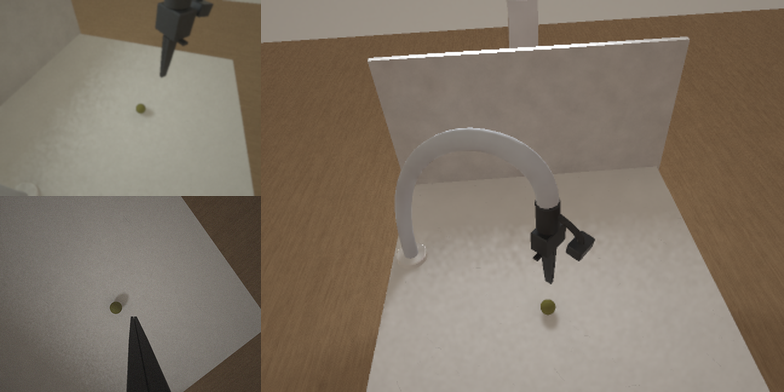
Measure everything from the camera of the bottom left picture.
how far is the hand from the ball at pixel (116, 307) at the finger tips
about 17.9 cm

